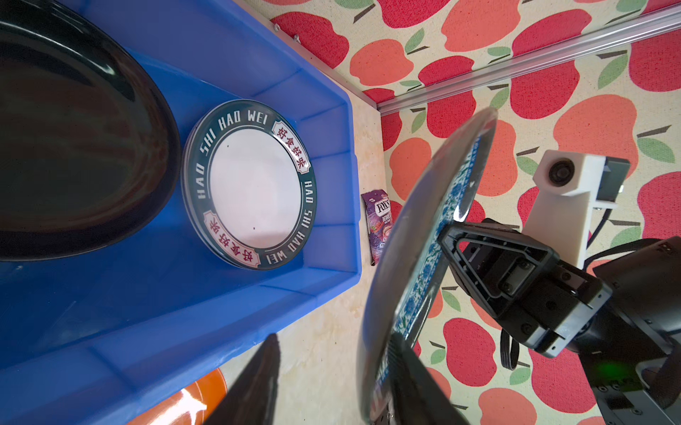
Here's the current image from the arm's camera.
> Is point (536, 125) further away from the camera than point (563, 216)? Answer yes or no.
Yes.
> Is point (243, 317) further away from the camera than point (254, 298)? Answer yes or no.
No.
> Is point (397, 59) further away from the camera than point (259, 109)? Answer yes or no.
Yes.
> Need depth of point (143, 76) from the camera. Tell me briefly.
Depth: 186 mm.
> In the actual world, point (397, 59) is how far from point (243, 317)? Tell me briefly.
Best guess: 567 mm.
